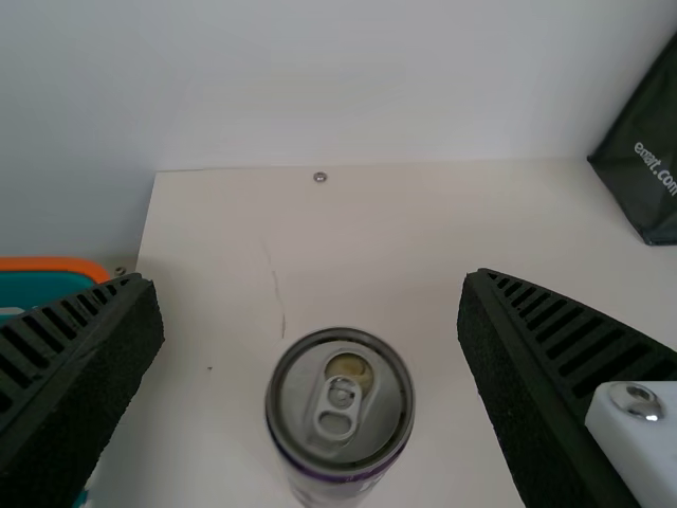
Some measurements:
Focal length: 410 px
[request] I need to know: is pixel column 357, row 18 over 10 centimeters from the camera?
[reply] yes
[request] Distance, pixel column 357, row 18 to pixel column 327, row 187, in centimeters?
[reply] approximately 15.7 centimeters
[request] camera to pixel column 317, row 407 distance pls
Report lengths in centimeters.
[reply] approximately 15.4 centimeters
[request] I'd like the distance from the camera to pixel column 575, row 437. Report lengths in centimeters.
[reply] approximately 6.5 centimeters
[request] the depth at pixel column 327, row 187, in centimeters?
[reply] approximately 42.3 centimeters
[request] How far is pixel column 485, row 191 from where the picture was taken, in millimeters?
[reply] approximately 433 millimeters
